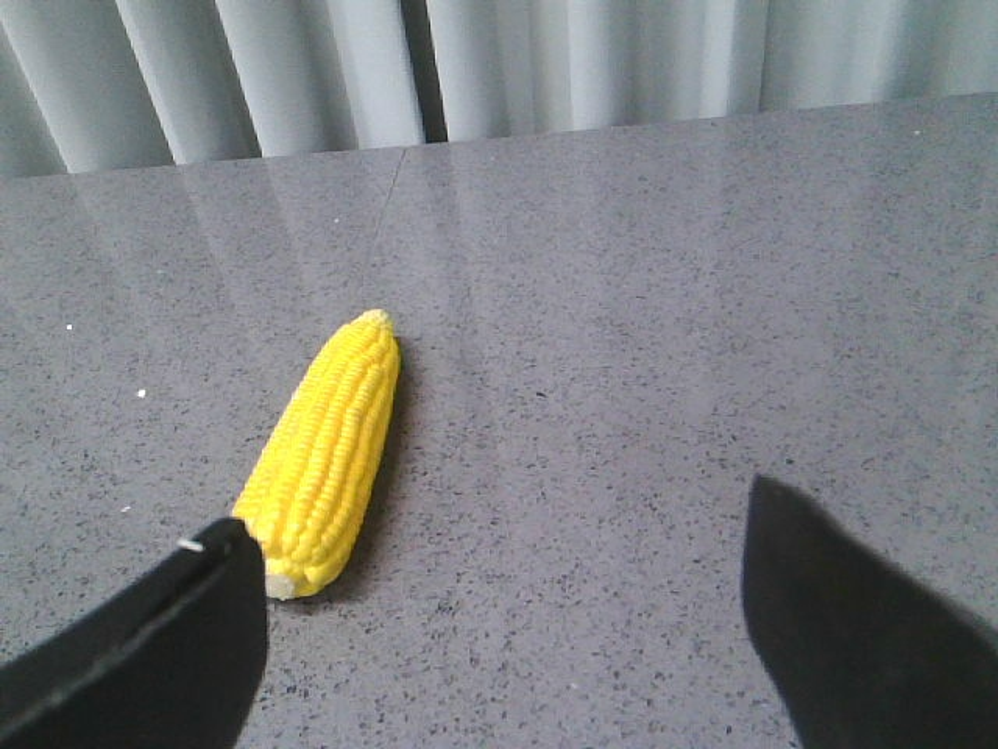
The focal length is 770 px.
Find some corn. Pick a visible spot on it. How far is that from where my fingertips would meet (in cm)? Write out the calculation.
Where the fingertips would meet: at (513, 567), depth ≈ 11.7 cm
Corn: at (303, 500), depth ≈ 30.4 cm
Ahead = object depth − fingertip depth = 30.4 − 11.7 = 18.7 cm
Right of the fingertips ≈ -7.8 cm
Down from the fingertips ≈ 2.5 cm
Distance = √(ahead² + right² + down²) = √(18.7² + (-7.8)² + 2.5²) = 20.4 cm
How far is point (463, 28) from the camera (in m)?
0.657
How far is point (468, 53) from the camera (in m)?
0.670
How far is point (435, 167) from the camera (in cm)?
65.8
